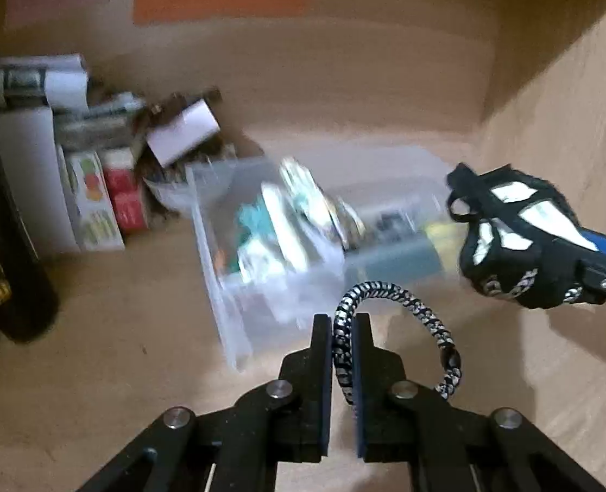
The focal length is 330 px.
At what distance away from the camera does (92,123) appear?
225 millimetres

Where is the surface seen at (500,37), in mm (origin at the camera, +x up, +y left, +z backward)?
(329, -296, -380)

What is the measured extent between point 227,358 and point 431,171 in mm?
269

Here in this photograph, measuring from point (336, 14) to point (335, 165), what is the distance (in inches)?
7.58

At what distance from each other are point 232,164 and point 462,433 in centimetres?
27.3

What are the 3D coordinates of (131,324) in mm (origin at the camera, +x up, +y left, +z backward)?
(-61, 136, -235)

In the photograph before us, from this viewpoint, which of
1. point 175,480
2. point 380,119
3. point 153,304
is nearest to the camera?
point 175,480

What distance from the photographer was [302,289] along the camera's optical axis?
19.5cm

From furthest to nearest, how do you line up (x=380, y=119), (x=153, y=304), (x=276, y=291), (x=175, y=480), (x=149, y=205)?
(x=380, y=119) → (x=149, y=205) → (x=153, y=304) → (x=276, y=291) → (x=175, y=480)

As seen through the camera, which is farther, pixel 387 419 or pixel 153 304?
pixel 153 304

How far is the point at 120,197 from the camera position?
28.4 cm

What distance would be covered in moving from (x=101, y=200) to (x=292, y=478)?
10.77 inches

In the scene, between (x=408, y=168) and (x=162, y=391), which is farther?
(x=408, y=168)

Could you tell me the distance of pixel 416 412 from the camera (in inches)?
2.64

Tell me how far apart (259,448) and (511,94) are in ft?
1.768

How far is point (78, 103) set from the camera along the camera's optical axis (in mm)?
207

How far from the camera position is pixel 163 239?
12.71 inches

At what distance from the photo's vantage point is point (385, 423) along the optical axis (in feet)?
0.225

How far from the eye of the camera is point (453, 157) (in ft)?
1.659

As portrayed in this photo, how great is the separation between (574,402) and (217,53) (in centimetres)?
47.9

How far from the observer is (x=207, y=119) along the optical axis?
0.304 metres

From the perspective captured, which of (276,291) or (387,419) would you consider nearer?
(387,419)

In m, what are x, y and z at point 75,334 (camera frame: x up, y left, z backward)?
(-0.069, 0.184, -0.218)
